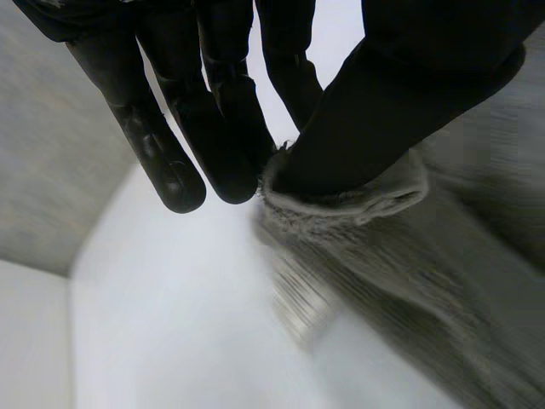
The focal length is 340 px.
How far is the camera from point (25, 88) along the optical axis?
506 mm

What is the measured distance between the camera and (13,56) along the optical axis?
48.1 centimetres
